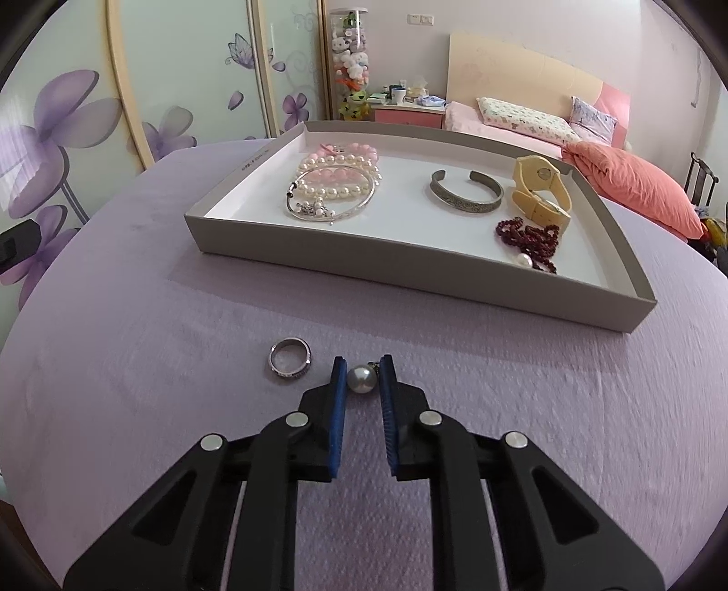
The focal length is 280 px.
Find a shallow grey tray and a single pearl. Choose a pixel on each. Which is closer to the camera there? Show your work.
Shallow grey tray: pixel (410, 268), depth ≈ 14.5 cm
Single pearl: pixel (362, 378), depth ≈ 11.9 cm
Compare the depths: 11.9 < 14.5
Answer: single pearl
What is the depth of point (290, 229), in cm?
14.5
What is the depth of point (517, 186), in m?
0.214
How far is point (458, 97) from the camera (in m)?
1.519
